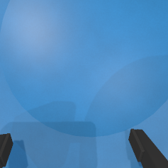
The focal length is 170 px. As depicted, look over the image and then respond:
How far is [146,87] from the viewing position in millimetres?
131

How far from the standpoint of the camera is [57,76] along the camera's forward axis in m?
0.134

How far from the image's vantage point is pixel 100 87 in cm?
13.2

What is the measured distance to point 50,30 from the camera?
13.9cm

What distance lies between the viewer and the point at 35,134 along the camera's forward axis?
124 millimetres

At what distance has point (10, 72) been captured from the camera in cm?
13.5

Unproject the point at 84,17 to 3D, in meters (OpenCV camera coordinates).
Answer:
(0.000, -0.047, 0.140)

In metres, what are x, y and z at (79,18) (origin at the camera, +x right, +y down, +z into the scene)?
(-0.004, -0.047, 0.139)

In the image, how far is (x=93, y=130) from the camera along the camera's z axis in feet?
0.417

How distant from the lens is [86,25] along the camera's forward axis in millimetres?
139

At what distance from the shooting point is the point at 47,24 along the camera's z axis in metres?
0.140
